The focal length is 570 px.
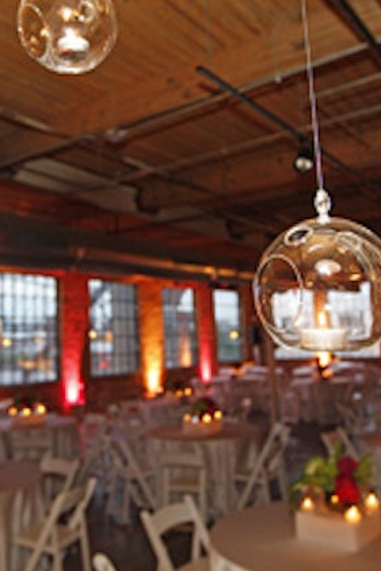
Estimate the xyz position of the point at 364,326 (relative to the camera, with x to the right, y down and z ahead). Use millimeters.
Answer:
(384, 89, 1286)

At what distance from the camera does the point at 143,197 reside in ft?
25.8

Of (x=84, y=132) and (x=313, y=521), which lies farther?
(x=84, y=132)

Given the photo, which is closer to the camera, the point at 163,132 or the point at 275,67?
the point at 275,67

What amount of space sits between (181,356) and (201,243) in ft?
9.59

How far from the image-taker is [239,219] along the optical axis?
7818 millimetres

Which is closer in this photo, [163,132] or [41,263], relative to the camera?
[163,132]

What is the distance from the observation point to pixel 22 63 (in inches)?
150

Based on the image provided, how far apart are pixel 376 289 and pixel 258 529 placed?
201 cm

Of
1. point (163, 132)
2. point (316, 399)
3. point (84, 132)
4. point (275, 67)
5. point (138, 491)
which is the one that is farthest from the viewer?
point (316, 399)

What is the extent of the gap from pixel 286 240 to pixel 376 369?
1267 centimetres

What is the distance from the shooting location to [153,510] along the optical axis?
19.4 feet

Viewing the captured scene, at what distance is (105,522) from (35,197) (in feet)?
18.9

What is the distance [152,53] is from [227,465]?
147 inches

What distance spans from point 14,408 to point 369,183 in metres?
4.98

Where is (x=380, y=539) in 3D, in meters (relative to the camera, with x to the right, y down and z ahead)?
(0.88, 1.17, 2.74)

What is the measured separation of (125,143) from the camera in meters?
5.60

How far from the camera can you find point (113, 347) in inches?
484

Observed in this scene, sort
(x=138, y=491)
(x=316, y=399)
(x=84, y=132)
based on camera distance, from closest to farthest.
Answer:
(x=84, y=132)
(x=138, y=491)
(x=316, y=399)

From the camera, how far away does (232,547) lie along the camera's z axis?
266cm

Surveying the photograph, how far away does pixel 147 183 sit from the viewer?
7.58m

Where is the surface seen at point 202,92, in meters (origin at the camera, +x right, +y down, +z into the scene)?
(0.09, -1.36, 3.94)

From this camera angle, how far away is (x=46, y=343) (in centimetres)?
1100
